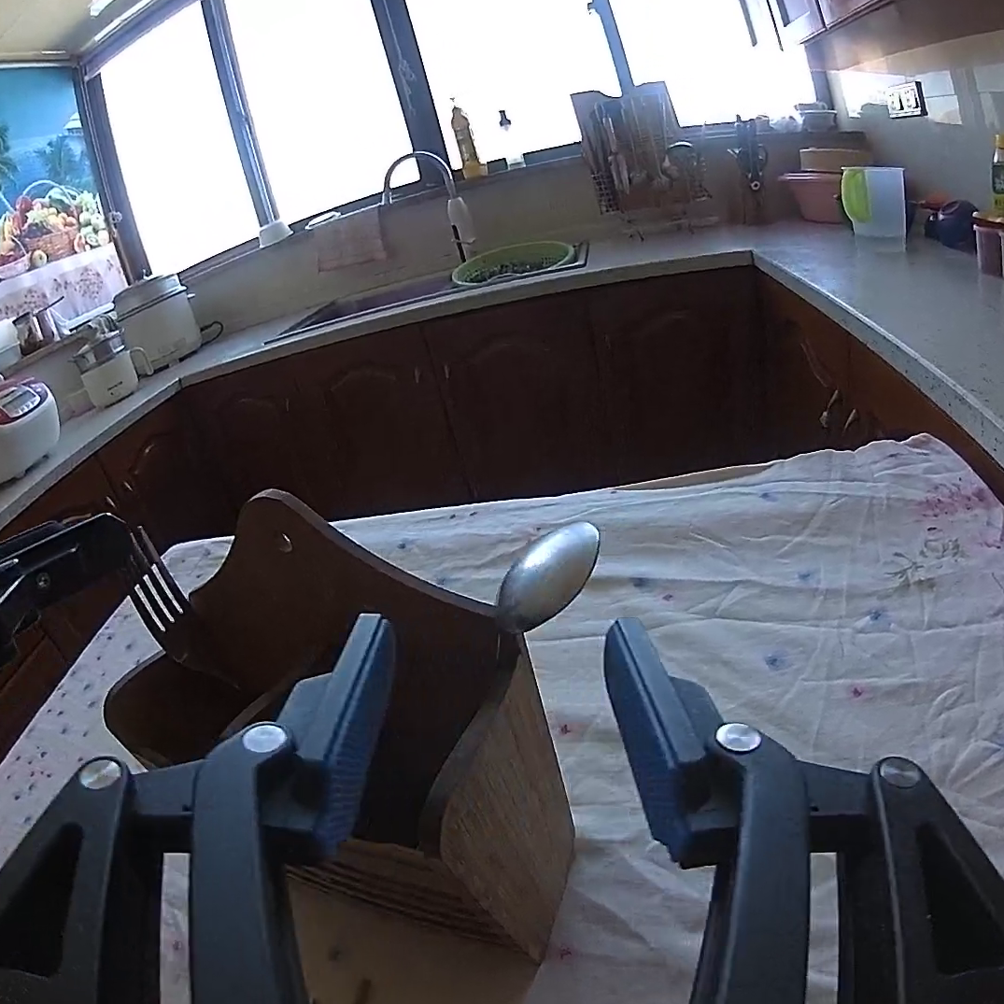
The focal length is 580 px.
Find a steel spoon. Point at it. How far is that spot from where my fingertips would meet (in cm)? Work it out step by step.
Where the fingertips would meet: at (498, 640), depth: about 12.9 cm
Steel spoon: at (551, 572), depth: about 14.8 cm
Forward = object depth - fingertip depth = 14.8 - 12.9 = 1.9 cm
Right of the fingertips: about 1.4 cm
Down from the fingertips: about -1.3 cm
Total distance = sqrt(forward^2 + right^2 + down^2) = sqrt(1.9^2 + 1.4^2 + (-1.3)^2) = 2.7 cm
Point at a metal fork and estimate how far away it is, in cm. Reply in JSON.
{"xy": [166, 614], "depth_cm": 19.6}
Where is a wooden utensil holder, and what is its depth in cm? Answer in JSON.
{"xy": [462, 841], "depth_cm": 12.1}
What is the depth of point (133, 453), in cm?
120.5
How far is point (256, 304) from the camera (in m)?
1.83
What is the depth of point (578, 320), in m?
1.15
